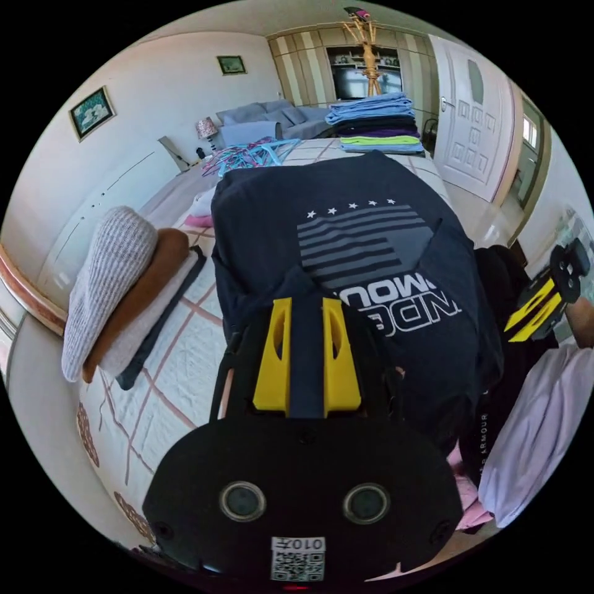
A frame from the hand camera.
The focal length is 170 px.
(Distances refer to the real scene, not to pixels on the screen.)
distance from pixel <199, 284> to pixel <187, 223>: 35.6 cm
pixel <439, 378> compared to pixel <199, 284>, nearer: pixel <439, 378>
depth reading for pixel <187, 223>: 54.5 cm
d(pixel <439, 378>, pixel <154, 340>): 57.2 cm
